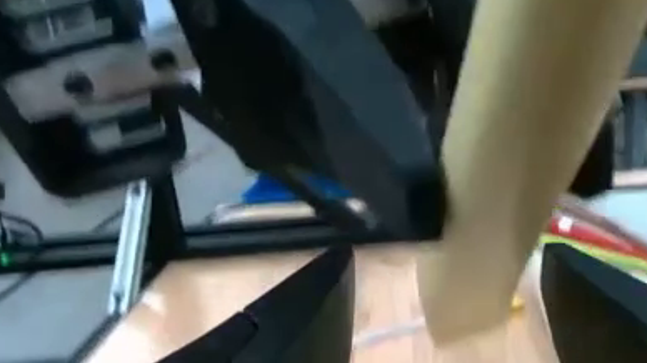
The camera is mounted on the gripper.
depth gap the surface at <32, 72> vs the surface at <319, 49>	5 centimeters
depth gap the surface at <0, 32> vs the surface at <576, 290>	5 centimeters
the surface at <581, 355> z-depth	8 centimeters
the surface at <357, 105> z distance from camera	8 centimeters
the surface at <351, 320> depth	10 centimeters
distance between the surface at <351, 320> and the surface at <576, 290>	4 centimeters
